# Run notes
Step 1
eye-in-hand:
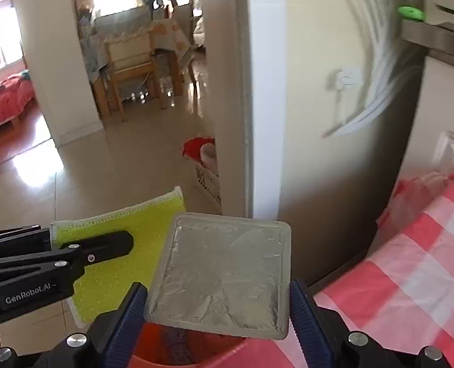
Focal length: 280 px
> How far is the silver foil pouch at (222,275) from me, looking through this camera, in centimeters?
12
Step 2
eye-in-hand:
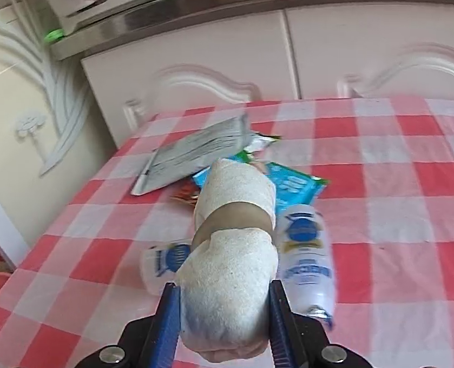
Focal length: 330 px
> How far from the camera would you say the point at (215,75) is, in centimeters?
53
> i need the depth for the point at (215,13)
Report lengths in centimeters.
46
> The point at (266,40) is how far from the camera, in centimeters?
46
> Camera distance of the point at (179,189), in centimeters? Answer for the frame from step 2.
37
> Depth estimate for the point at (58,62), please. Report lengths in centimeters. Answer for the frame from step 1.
160
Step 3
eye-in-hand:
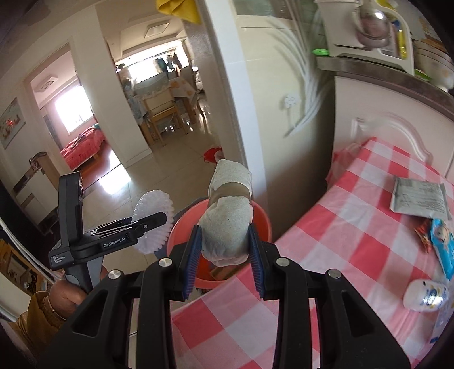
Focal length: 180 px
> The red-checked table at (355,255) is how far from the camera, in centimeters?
17
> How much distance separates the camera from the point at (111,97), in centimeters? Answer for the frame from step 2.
62
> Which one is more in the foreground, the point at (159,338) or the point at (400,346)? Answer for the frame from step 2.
point at (159,338)
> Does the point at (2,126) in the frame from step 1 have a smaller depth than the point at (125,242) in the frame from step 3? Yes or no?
No
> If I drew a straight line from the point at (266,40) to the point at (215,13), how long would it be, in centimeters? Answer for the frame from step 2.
9
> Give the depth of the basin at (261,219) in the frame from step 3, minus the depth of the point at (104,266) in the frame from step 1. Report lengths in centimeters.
18
